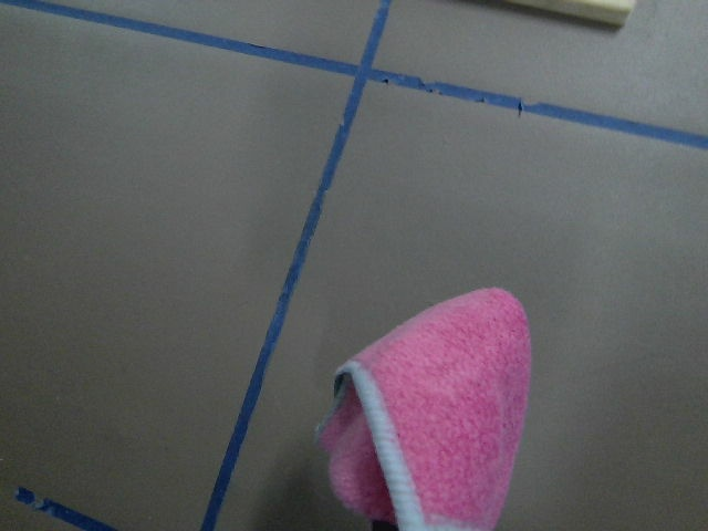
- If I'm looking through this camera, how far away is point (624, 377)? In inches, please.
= 13.4
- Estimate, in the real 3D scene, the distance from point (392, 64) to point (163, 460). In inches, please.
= 13.9
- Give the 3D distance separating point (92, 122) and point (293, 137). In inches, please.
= 7.3
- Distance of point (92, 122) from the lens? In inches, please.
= 17.6
